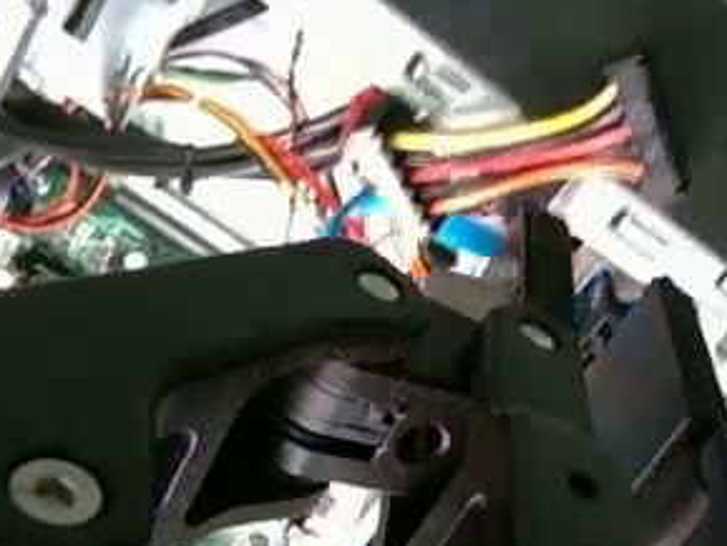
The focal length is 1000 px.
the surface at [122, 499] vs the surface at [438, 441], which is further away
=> surface at [438, 441]
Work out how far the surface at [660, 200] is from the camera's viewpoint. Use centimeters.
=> 16
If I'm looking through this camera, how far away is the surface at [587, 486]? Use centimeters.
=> 9
